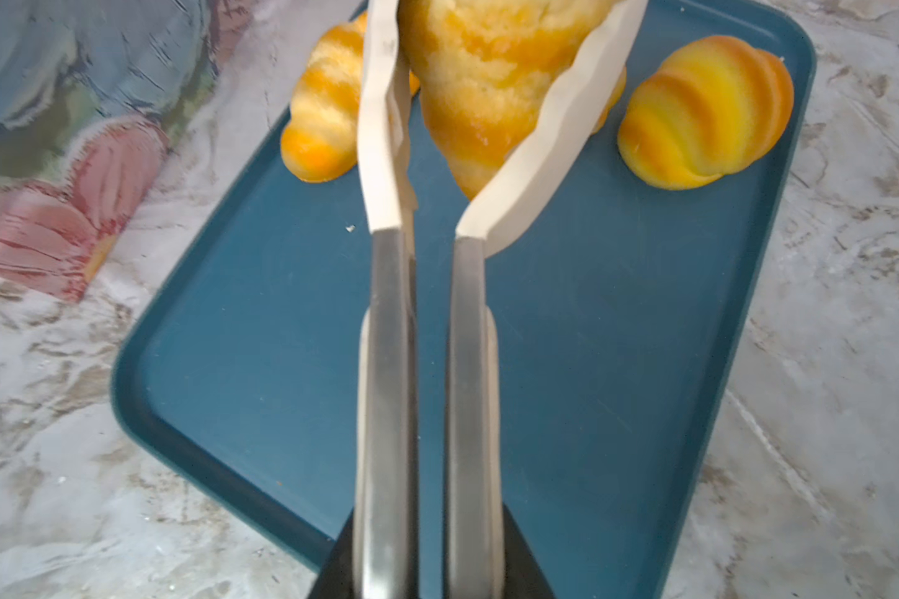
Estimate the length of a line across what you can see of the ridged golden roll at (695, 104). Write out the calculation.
True size: about 6.5 cm
Edges: (659, 67), (751, 163)
Size in pixels = sqrt((751 - 659)^2 + (163 - 67)^2) = 133 px
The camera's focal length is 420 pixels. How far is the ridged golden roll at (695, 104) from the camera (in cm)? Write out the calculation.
Distance = focal length * true size / size in pixels = 420 * 6.5 / 133 = 20.5 cm
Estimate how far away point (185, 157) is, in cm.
25.9
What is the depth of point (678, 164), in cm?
21.5
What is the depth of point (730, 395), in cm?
20.8
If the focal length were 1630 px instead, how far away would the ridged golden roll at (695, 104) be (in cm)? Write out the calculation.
Distance = focal length * true size / size in pixels = 1630 * 6.5 / 133 = 79.7 cm
